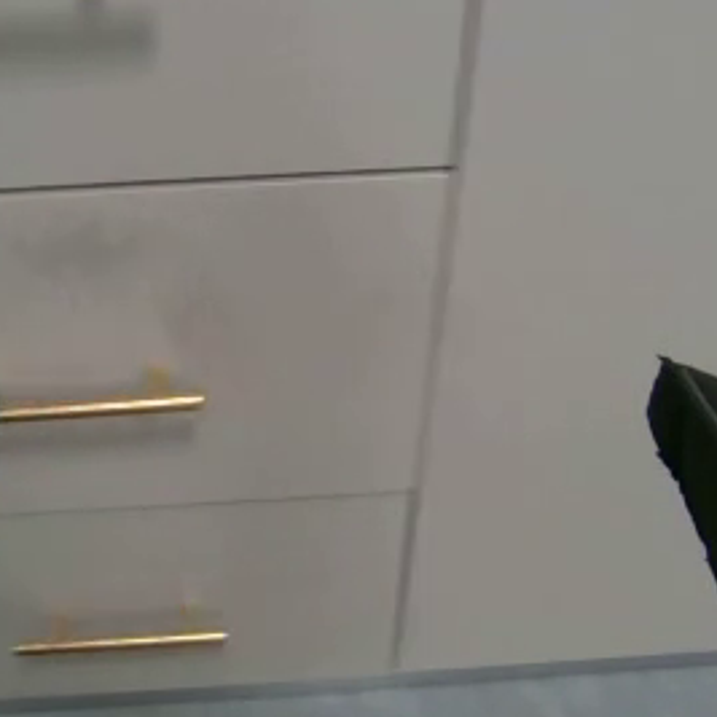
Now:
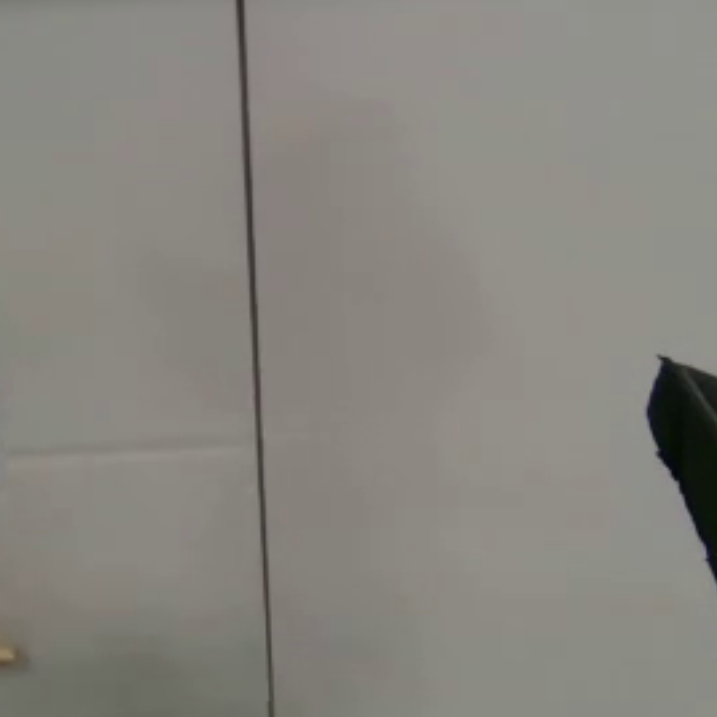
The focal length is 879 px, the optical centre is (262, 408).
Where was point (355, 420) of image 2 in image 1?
[572, 108]
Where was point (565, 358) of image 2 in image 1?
out of view
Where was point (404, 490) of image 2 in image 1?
[601, 199]
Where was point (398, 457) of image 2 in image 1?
[603, 157]
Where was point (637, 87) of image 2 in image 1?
out of view
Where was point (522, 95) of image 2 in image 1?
out of view
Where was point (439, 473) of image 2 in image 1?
[636, 180]
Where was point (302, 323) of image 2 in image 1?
out of view
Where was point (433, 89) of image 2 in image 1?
out of view
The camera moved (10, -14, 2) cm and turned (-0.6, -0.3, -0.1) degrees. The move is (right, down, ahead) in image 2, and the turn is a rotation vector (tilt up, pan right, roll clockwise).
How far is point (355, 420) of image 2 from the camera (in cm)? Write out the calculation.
Same point in image 1: (572, 108)
Lens distortion: small
With the camera's turn undone = (572, 108) rotated by (0.6, 0.3, 0.1) degrees = (579, 98)
Disparity in y = 98 - 420 = -322 px
Pixels from centre = 98 - 408 = -310 px
Depth = (focal length * move down - pixels from centre * move ahead) / disparity = (879 * (-14) - (-310) * 2) / (-322) = (-12306 - (-620)) / (-322) = -11686 / (-322) = 36.3 cm
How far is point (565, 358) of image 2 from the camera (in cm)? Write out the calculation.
Same point in image 1: out of view, so can't triangulate
Depth: about 34.4 cm
